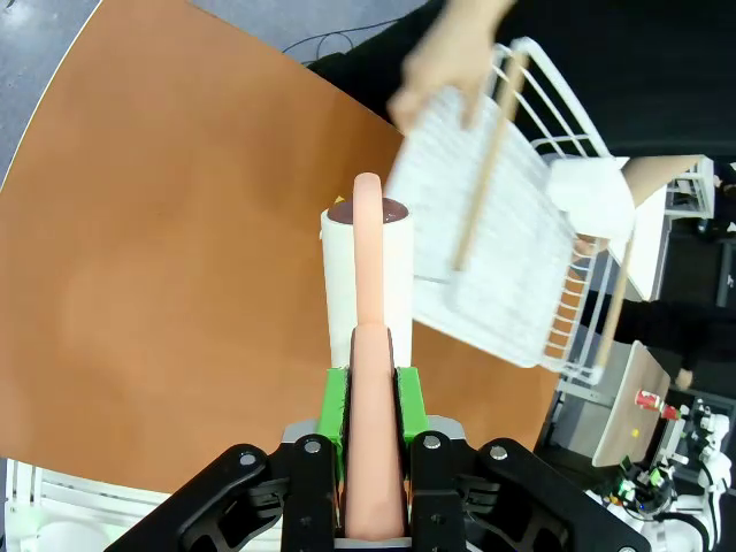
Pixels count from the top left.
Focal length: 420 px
Camera-to-spot at <166, 76> range?

Roughly 40.1 centimetres

How far does the camera sit from the spot at <175, 323>?

Roughly 45.0 centimetres

Check whether the spot at <339, 283> lies at a greater depth than the spot at <174, 360>.

Nope

How far off is the spot at <313, 262> from whoever took this picture?

Roughly 54.9 centimetres

How far does the spot at <177, 449> lie from the point of view of this shot?

Roughly 46.2 centimetres

What depth would a depth sensor at the camera report for the spot at <373, 308>?

Roughly 15.6 centimetres

